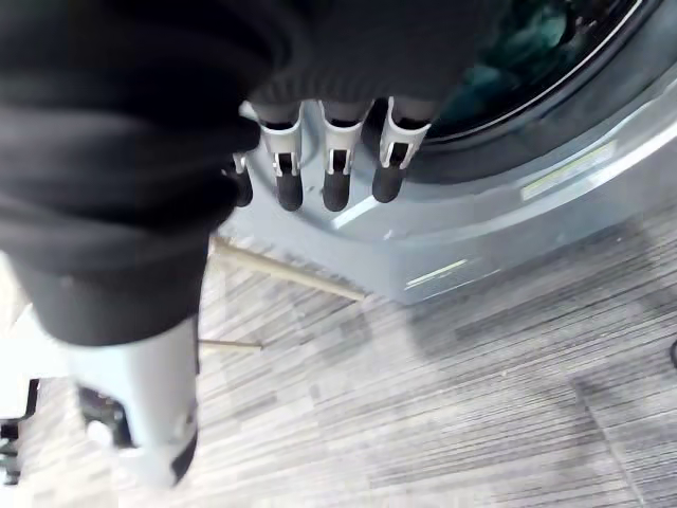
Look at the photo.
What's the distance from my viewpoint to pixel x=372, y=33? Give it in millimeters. 62
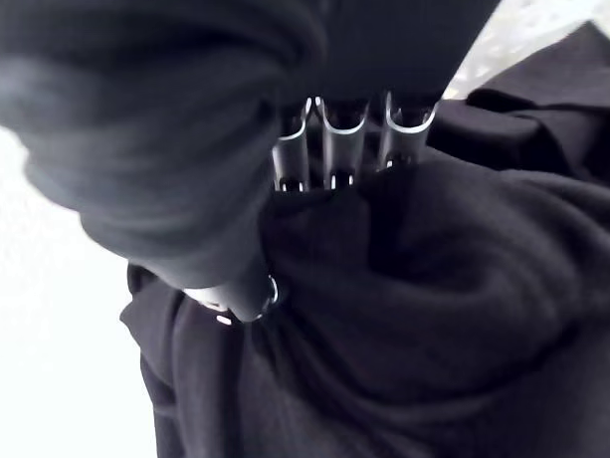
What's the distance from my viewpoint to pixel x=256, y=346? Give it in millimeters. 123
